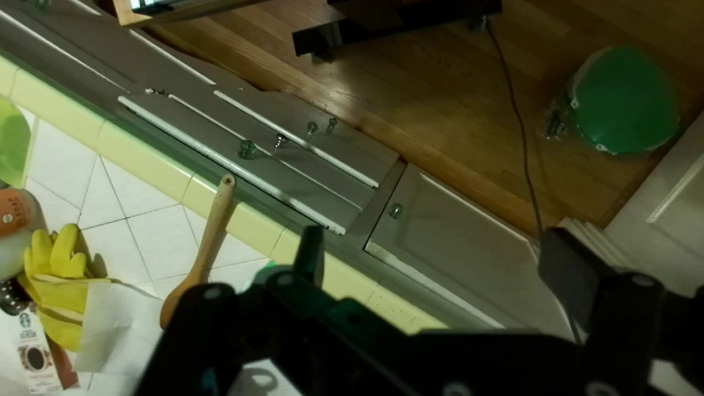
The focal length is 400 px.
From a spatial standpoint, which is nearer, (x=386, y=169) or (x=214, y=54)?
(x=386, y=169)

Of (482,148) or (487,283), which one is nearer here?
(487,283)

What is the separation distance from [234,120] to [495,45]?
2.701 feet

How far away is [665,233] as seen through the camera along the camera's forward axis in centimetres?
99.0

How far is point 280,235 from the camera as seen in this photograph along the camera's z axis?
0.568m

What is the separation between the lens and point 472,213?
3.947 feet

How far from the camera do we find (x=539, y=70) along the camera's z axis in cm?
121.0

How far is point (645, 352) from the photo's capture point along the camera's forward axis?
0.082 meters

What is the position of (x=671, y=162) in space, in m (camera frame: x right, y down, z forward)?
(0.901, -0.105, 1.152)

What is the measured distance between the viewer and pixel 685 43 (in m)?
1.125

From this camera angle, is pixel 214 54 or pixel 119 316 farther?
pixel 214 54

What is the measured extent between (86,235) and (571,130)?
1.263m

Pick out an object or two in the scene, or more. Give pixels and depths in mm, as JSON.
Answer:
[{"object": "wooden floor", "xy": [445, 83], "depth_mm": 1274}]

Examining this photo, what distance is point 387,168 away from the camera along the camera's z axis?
110.3 cm

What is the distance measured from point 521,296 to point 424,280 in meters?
0.258

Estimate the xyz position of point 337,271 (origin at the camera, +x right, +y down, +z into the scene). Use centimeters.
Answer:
(-2.6, 10.2, 56.5)

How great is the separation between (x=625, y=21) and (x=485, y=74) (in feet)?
1.289

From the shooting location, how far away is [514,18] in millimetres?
1189
